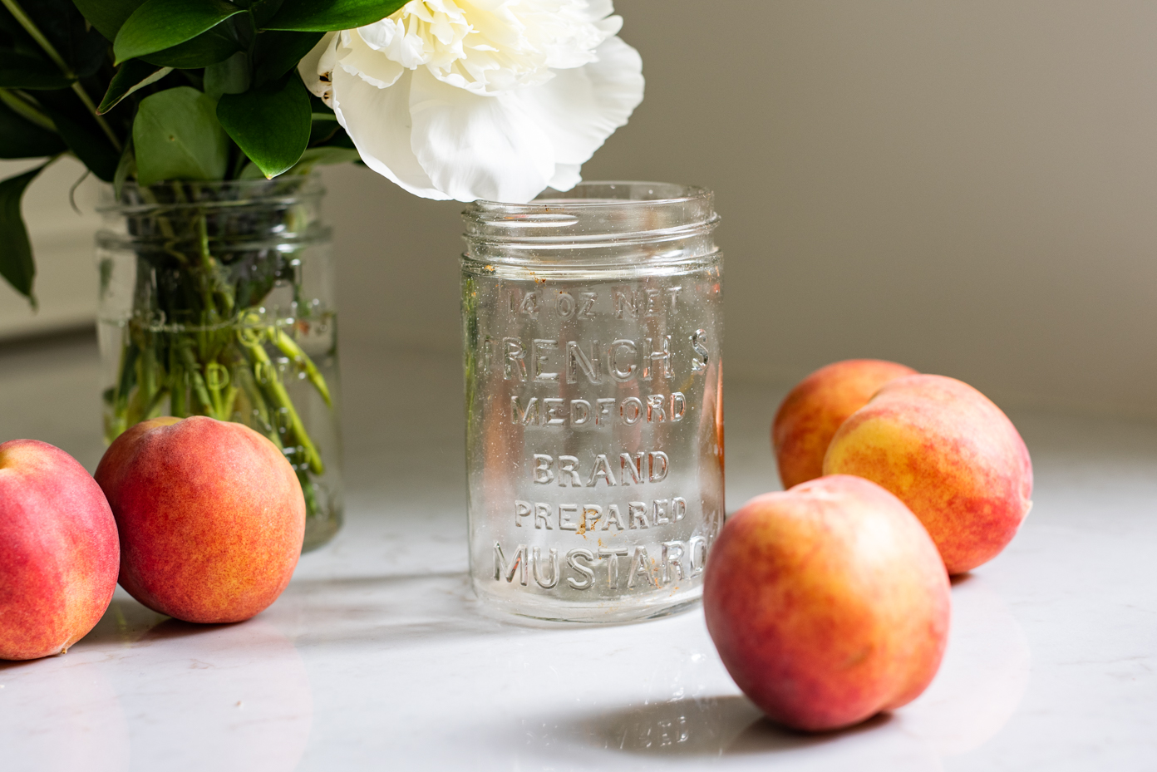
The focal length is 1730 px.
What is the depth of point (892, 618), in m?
0.418
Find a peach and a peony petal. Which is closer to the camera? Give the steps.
Peach: pixel (826, 602), depth ≈ 41.6 cm
Peony petal: pixel (477, 143), depth ≈ 49.4 cm
Depths: 41.6 < 49.4
Answer: peach
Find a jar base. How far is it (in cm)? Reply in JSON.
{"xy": [587, 609], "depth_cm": 50.5}
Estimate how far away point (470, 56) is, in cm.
48.8
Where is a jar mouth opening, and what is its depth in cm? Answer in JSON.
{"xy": [593, 215], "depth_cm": 49.0}
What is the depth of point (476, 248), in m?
0.509
